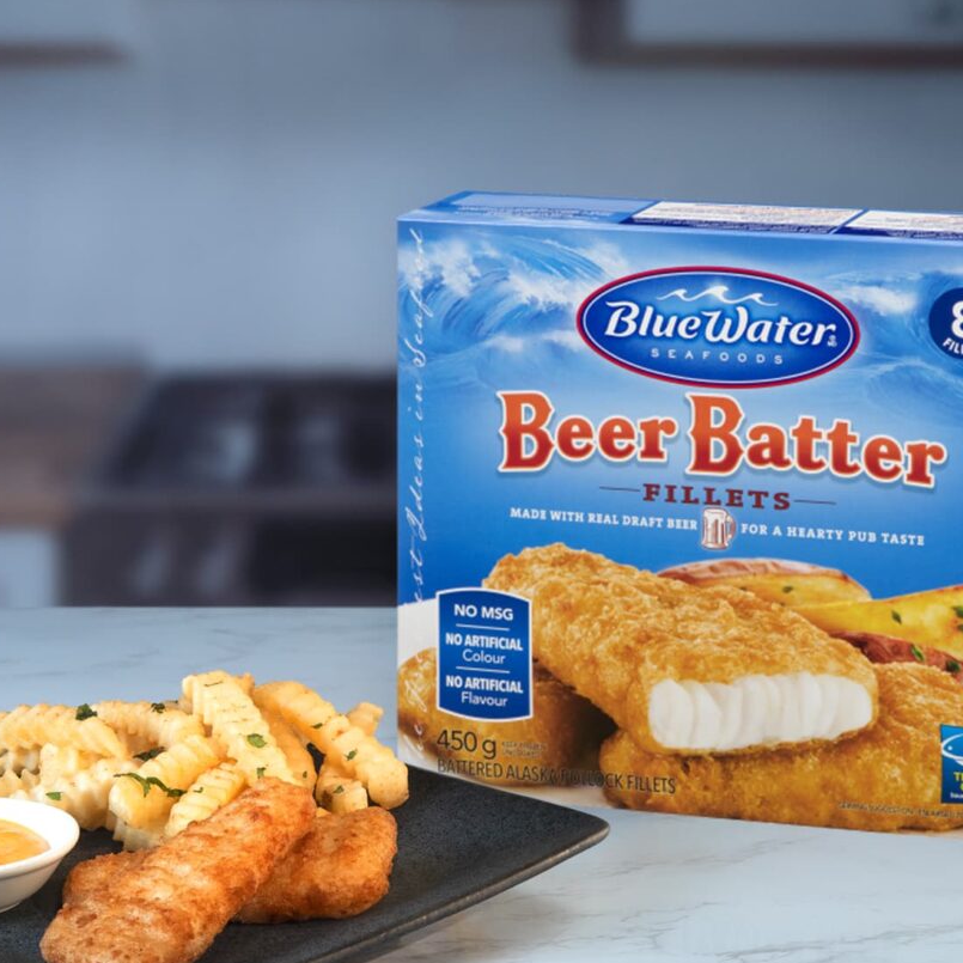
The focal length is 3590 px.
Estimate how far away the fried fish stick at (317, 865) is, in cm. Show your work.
Edge pixels: (236, 918), (394, 818)
Real size ≈ 5.0 cm
Size in the image = √((394 - 236)² + (918 - 818)²) = 187 px
Depth = focal length · real size / size in the image = 3590 · 5.0 / 187 = 96.0 cm
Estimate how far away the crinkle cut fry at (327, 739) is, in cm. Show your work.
Edge pixels: (268, 682), (406, 800)
Real size ≈ 5.2 cm
Size in the image = √((406 - 268)² + (800 - 682)²) = 182 px
Depth = focal length · real size / size in the image = 3590 · 5.2 / 182 = 102.6 cm
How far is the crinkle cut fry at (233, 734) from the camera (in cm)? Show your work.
Edge pixels: (202, 673), (291, 783)
Real size ≈ 4.0 cm
Size in the image = √((291 - 202)² + (783 - 673)²) = 141 px
Depth = focal length · real size / size in the image = 3590 · 4.0 / 141 = 101.8 cm
